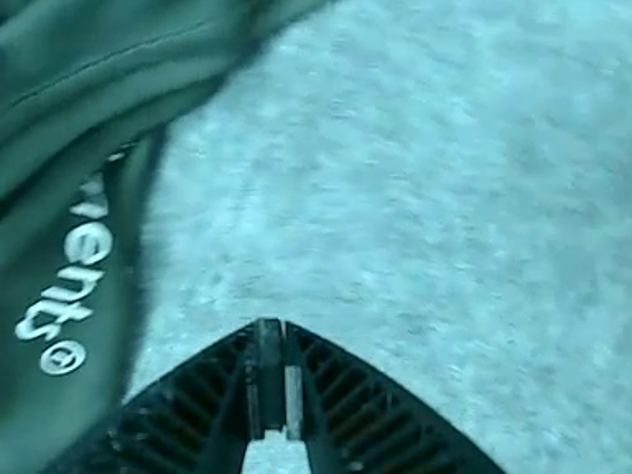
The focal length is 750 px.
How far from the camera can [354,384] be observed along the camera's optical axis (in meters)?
0.12

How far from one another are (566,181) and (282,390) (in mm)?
159

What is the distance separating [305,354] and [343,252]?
131 mm

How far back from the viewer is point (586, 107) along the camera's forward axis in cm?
24.4

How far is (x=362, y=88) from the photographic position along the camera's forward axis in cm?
24.2

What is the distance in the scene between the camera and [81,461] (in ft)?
0.31

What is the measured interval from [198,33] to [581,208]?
0.448 feet

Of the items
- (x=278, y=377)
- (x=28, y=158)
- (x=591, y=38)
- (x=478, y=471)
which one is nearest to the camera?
(x=478, y=471)

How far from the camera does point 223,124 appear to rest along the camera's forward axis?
24.4 cm

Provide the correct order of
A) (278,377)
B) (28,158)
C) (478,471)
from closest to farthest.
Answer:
1. (478,471)
2. (278,377)
3. (28,158)

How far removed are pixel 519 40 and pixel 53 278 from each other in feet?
0.53

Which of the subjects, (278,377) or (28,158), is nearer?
(278,377)

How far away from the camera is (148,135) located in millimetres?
236

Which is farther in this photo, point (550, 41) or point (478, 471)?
point (550, 41)

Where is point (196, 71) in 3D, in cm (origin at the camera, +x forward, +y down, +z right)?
(22.2, -4.9, -3.6)

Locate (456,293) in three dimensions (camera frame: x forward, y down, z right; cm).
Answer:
(25.6, 1.9, 4.8)

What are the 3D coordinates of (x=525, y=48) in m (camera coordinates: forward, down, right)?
(0.240, -0.061, 0.068)

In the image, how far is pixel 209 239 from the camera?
25.1 centimetres

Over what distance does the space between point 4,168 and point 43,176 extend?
1.6 cm

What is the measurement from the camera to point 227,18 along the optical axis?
0.21m

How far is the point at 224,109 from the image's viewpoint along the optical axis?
24.3 centimetres

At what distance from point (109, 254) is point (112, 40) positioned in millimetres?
64

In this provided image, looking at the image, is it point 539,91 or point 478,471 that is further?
point 539,91
